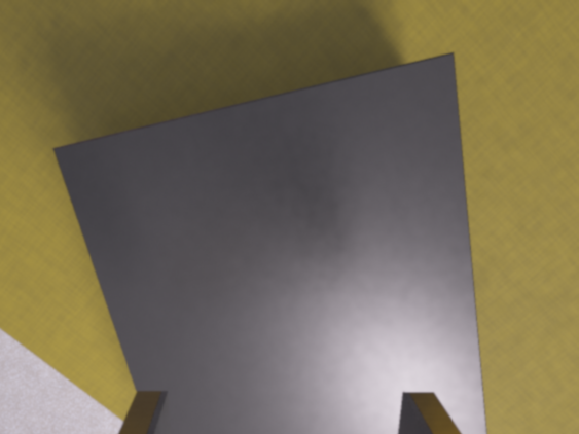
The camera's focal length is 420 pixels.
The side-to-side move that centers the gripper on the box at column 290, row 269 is 6 mm right.
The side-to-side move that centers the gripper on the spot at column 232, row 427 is 22 mm left.
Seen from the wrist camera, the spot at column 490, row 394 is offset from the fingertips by 146 mm right.
